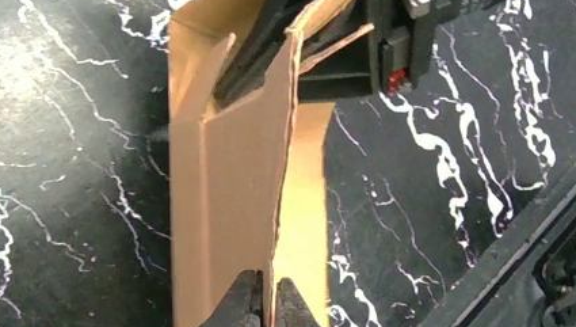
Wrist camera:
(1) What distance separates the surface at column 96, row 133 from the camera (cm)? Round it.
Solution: 32 centimetres
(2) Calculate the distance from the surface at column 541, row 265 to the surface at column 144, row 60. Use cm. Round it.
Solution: 37 centimetres
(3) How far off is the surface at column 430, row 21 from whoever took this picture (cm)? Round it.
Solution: 25 centimetres
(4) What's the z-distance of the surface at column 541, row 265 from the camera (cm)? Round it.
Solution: 50 centimetres
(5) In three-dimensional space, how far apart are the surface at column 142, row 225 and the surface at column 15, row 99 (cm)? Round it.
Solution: 9 centimetres
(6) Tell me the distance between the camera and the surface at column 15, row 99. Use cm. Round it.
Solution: 30 centimetres
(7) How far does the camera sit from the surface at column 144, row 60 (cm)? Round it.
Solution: 33 centimetres
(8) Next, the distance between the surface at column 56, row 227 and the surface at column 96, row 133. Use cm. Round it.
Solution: 5 centimetres
